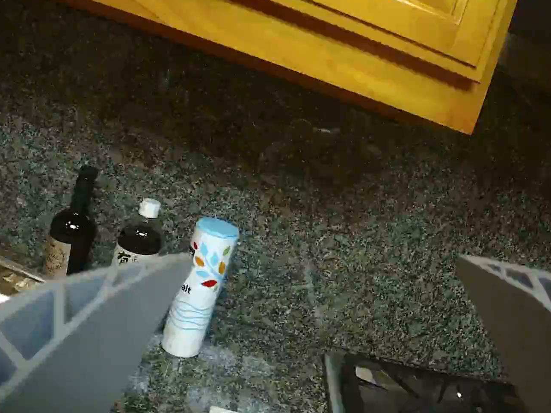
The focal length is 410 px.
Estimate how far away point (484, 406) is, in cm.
69.7
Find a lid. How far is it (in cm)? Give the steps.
Location: (214, 227)
Endpoints: (198, 220), (238, 236)
Apparent size = sqrt((238 - 198)**2 + (236 - 220)**2) = 43 px
Actual size ~ 6.5 cm
Depth = focal length * actual size / apparent size = 410 * 6.5 / 43 = 62.0 cm
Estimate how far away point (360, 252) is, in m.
0.788
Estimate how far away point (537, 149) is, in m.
0.809
